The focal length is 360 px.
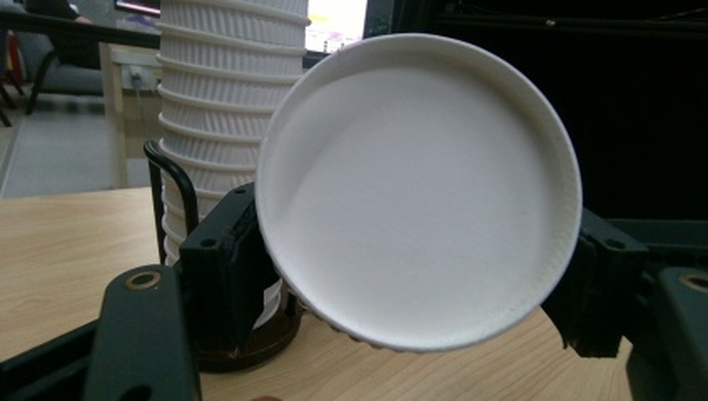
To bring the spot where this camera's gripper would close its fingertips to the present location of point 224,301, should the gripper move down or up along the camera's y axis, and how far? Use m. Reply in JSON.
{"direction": "down", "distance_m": 0.019}

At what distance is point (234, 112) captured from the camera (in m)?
0.180

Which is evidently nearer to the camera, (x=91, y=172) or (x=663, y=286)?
(x=663, y=286)

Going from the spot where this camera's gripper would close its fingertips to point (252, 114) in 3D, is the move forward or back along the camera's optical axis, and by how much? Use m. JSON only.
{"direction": "forward", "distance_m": 0.073}

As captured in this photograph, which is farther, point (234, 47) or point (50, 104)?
point (50, 104)

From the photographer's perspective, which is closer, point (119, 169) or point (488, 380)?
point (488, 380)

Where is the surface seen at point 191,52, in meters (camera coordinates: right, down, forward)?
(-0.077, -0.070, 0.171)

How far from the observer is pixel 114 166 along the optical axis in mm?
1467

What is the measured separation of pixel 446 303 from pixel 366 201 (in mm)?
28

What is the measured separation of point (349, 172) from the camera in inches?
3.28

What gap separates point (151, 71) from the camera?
129.1 cm

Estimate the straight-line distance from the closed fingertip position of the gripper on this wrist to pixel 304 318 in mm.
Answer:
196

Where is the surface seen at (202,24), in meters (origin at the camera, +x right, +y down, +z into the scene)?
(-0.069, -0.081, 0.165)

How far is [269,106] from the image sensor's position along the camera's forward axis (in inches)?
7.41

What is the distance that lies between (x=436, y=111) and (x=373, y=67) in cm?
1.8

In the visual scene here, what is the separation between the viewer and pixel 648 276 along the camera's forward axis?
0.074 metres

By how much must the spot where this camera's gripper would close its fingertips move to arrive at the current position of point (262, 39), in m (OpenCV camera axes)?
(-0.053, -0.079, 0.061)

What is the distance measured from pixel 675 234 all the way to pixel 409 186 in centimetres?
6.2

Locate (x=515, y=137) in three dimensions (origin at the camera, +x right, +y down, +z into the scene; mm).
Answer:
(38, -15, 85)

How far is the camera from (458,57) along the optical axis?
0.268 feet

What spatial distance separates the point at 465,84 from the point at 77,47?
335.7 cm

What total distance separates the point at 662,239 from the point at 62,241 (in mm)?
403

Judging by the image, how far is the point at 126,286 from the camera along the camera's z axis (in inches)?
2.72

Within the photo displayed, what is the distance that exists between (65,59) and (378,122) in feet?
11.236

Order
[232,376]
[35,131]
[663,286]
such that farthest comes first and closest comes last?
[35,131], [232,376], [663,286]

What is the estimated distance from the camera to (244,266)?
7.9 centimetres

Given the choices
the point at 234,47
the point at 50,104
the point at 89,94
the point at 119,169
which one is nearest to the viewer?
the point at 234,47
